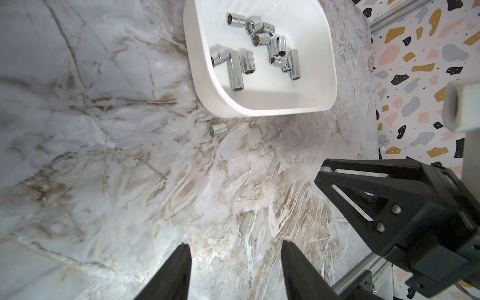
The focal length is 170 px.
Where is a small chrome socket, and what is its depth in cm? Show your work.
Location: (235, 20)
Endpoints: (226, 18), (246, 22)
Apparent size = √((246 - 226)² + (22 - 18)²) = 20 px
True size ≈ 2.9 cm
Distance from the camera = focal length × true size / apparent size = 170 × 2.9 / 20 = 24.6 cm
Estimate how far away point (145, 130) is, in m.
0.18
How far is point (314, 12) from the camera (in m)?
0.26
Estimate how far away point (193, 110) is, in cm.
20.7
